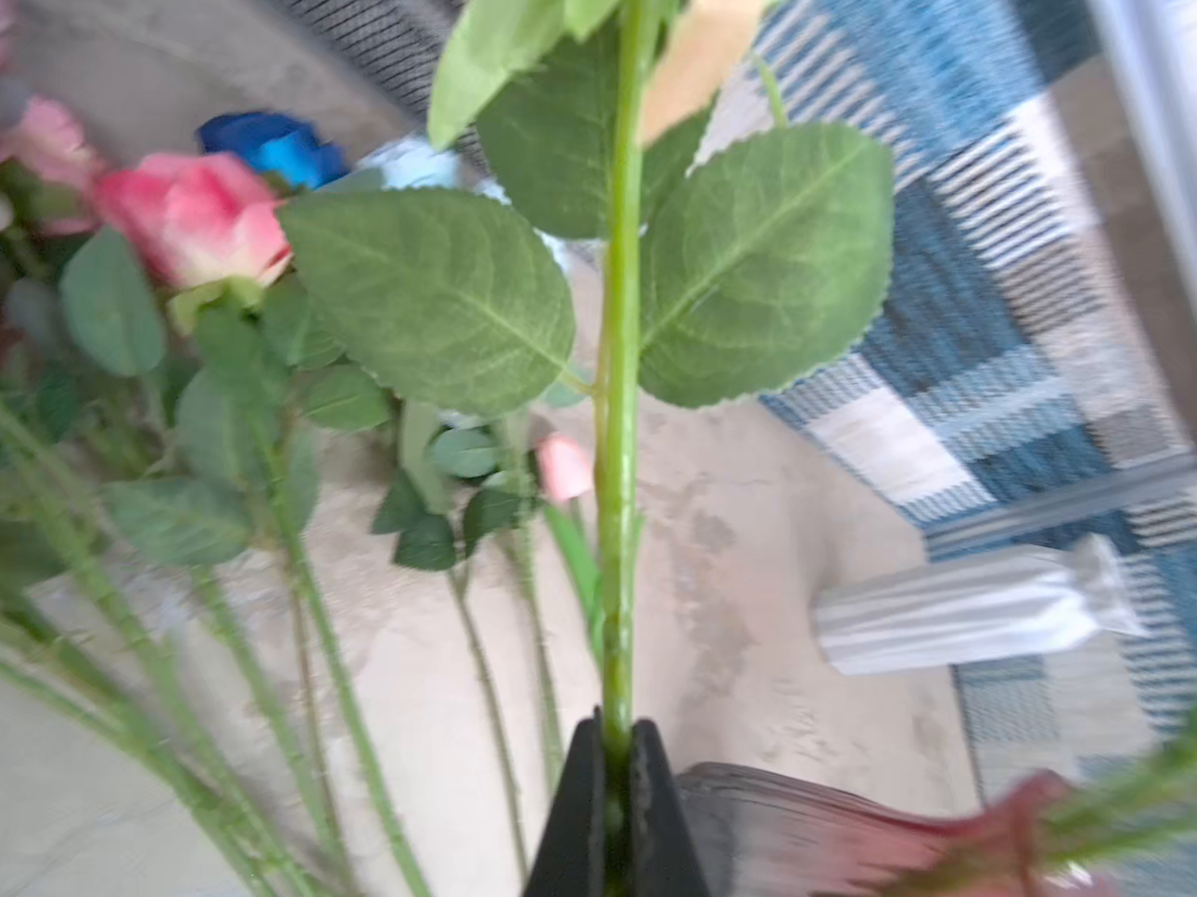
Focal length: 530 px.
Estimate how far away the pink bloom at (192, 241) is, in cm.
22.8
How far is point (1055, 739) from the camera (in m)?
0.68
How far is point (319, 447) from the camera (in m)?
0.28
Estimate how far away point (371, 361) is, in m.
0.08
